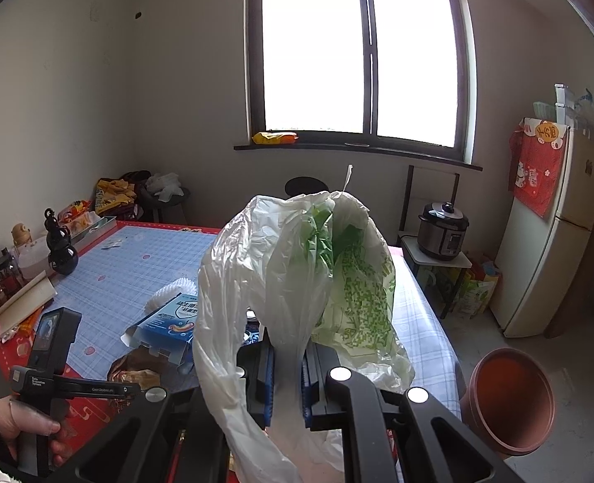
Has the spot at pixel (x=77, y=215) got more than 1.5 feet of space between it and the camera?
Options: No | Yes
Yes
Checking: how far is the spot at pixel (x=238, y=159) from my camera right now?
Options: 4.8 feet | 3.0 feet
4.8 feet
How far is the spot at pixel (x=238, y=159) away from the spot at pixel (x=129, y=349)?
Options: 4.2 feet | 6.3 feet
4.2 feet
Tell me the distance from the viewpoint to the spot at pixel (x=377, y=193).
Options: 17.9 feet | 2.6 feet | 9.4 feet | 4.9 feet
4.9 feet
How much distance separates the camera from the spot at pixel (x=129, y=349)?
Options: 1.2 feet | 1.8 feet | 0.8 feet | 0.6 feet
1.2 feet
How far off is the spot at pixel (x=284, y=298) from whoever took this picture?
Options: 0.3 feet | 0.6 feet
0.3 feet
